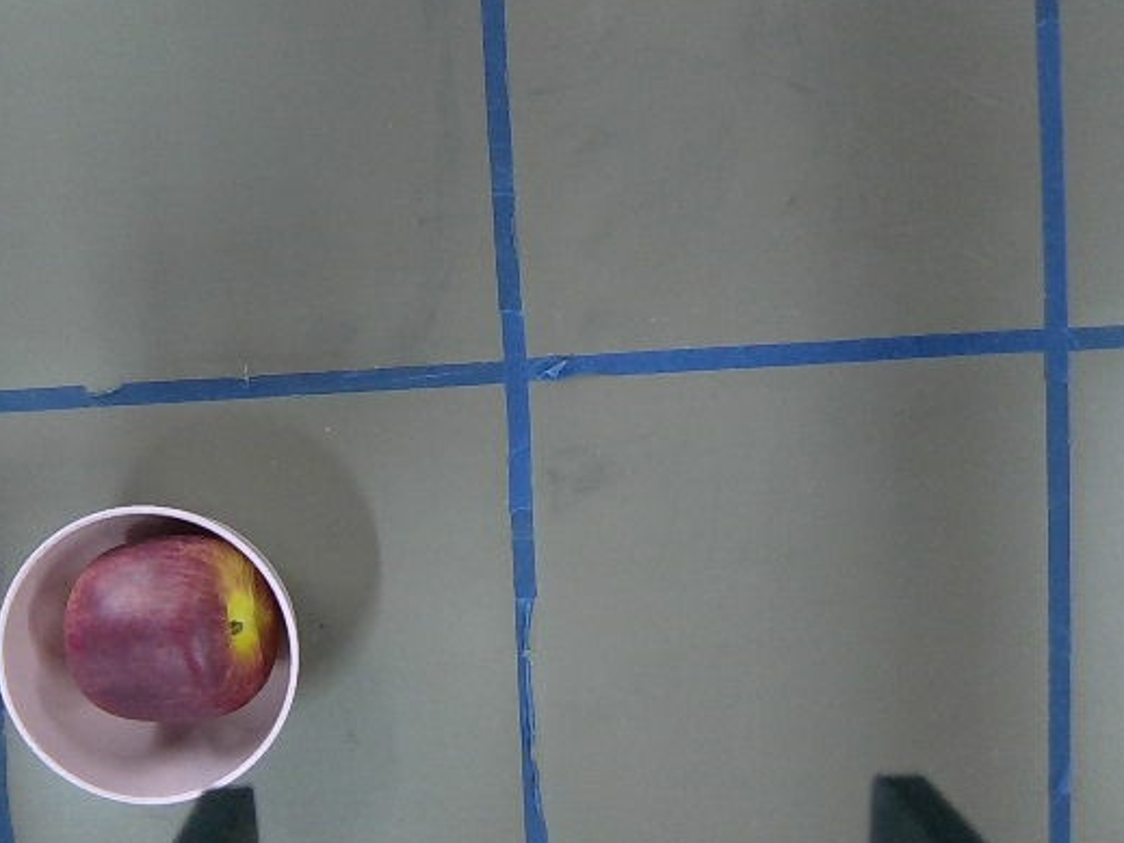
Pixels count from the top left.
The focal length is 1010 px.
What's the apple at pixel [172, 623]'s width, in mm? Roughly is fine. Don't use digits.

Eighty-one millimetres

